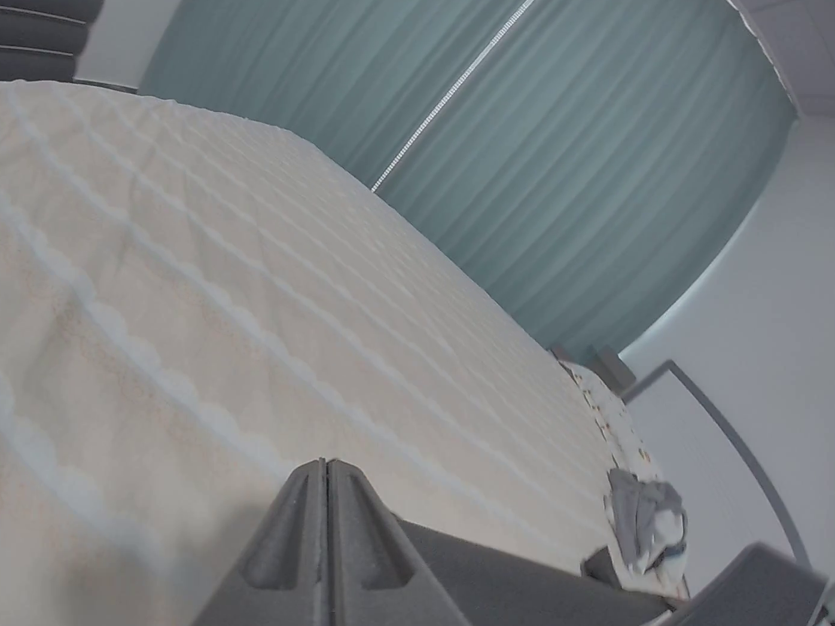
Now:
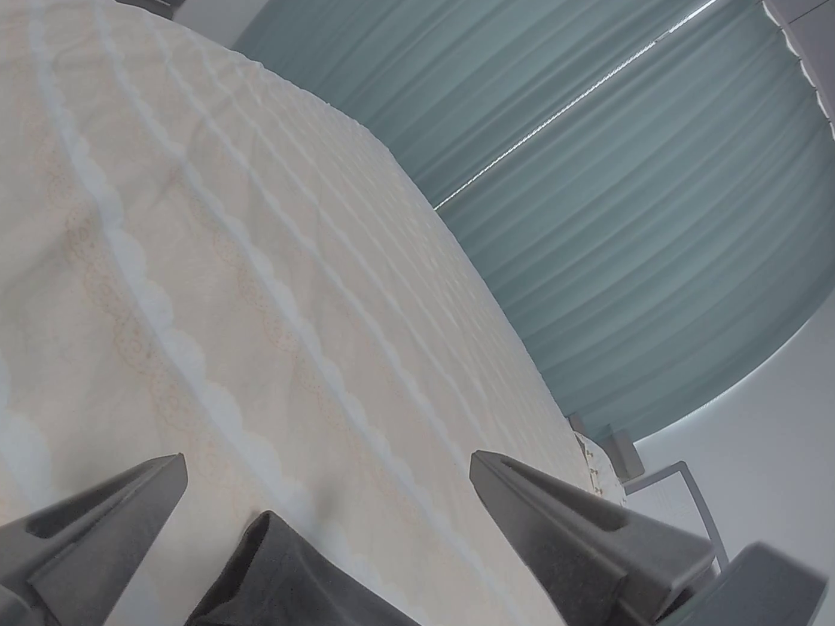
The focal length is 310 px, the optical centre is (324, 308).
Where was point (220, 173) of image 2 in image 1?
[163, 224]
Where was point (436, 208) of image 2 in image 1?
[374, 189]
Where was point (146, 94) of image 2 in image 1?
[78, 168]
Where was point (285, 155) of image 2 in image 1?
[216, 187]
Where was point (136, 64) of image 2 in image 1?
[60, 141]
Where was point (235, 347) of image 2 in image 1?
[216, 370]
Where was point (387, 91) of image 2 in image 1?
[301, 87]
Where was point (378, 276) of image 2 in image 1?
[326, 273]
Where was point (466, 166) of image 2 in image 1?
[393, 141]
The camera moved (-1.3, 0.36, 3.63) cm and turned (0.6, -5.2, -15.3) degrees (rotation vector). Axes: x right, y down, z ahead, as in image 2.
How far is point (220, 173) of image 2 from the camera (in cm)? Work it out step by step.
Match in image 1: (163, 224)
Lens distortion: too large to triangulate
Depth ≈ 23.1 cm
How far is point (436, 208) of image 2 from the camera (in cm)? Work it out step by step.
Match in image 1: (374, 189)
Lens distortion: small
Without the rotation = (374, 189) rotated by (-0.6, 5.2, 15.3) degrees = (433, 211)
Shift in x = 433 − 436 = -3 px, too small to triangulate
Depth ≈ 140.1 cm
